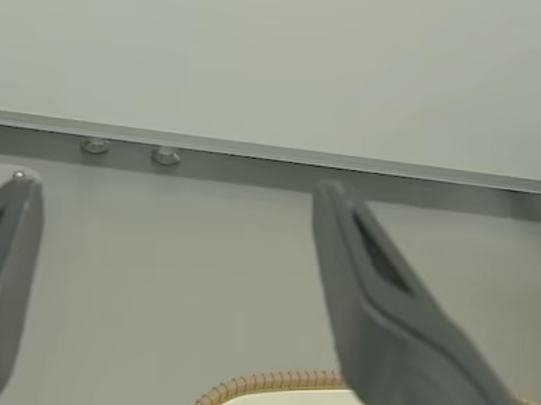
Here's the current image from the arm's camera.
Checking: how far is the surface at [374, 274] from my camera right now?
roughly 9.0 cm
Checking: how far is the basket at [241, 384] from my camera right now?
roughly 47.2 cm
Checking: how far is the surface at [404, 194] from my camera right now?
roughly 95.3 cm
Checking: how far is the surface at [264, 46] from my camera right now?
roughly 74.4 cm
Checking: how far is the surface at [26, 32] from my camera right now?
roughly 69.4 cm
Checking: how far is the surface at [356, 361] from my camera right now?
roughly 8.9 cm
